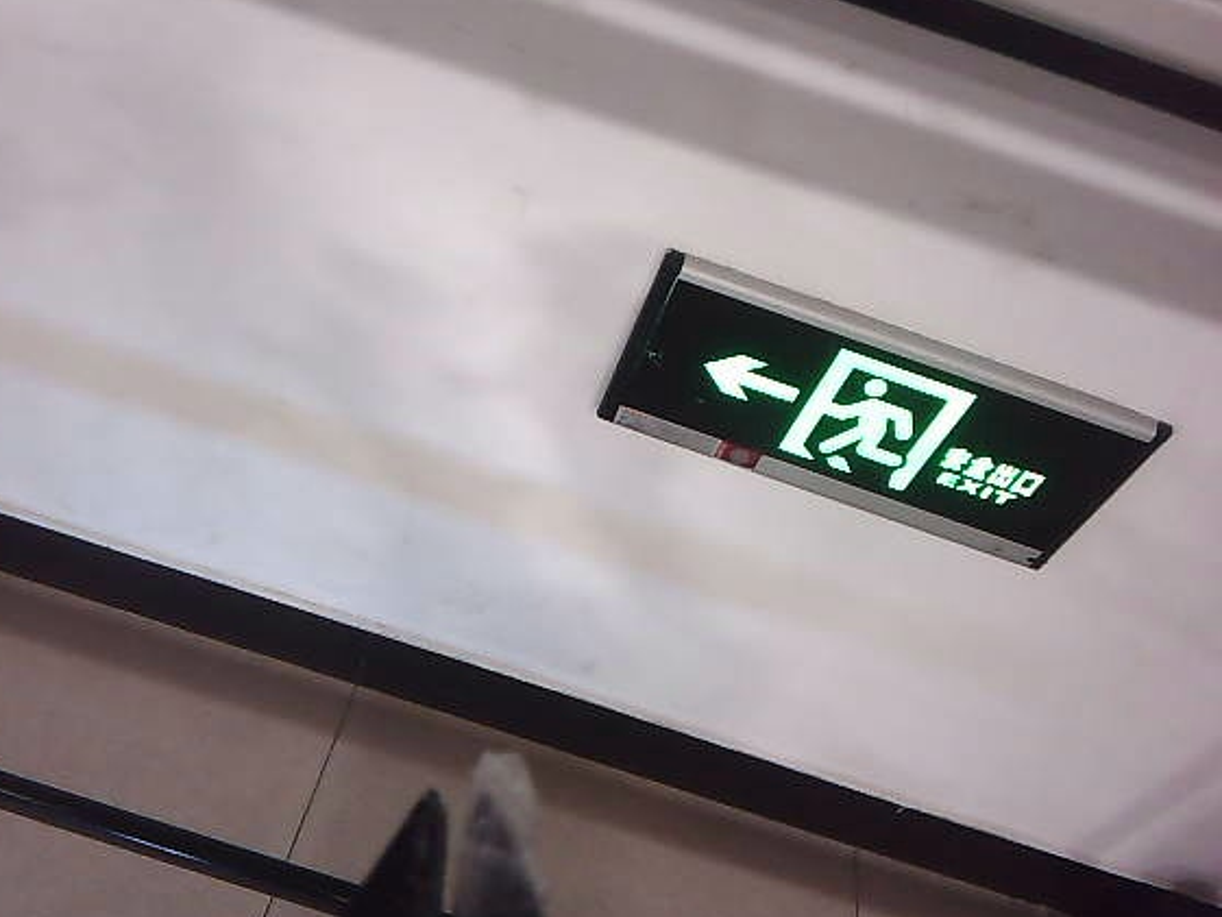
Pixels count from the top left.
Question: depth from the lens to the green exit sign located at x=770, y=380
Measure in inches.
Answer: 24.0 in.

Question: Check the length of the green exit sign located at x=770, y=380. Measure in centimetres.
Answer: 31.3 cm.

